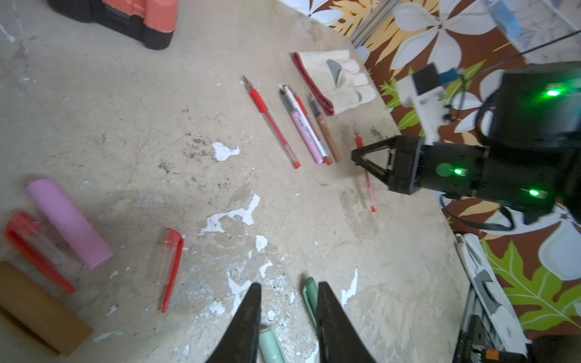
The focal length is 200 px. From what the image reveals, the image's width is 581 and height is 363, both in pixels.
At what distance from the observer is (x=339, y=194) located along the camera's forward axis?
306mm

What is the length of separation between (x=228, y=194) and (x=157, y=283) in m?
0.087

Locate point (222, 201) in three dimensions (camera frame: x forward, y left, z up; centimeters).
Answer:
(19.6, 6.4, -2.0)

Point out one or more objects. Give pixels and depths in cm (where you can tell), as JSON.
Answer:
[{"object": "smooth matte pink cap", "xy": [69, 220], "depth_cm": 12.0}, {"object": "red clip", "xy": [170, 267], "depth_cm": 15.2}, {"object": "brown cap", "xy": [38, 310]}]

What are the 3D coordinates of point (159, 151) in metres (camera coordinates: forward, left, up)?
(0.179, 0.114, 0.023)

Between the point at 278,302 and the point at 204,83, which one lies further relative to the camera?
the point at 204,83

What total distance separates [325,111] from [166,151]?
0.275 m

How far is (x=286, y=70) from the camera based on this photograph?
352 mm

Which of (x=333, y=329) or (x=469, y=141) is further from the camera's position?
(x=469, y=141)

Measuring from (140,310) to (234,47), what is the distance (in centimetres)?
30.5

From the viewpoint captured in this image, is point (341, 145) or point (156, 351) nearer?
point (156, 351)

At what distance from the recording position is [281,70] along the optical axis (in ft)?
1.124

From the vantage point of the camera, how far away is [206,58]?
0.253m

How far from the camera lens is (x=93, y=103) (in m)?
0.164

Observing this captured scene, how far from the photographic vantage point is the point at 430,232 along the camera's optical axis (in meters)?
0.447

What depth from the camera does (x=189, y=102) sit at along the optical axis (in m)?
0.215

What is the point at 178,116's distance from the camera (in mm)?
202

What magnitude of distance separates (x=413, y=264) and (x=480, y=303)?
0.269m
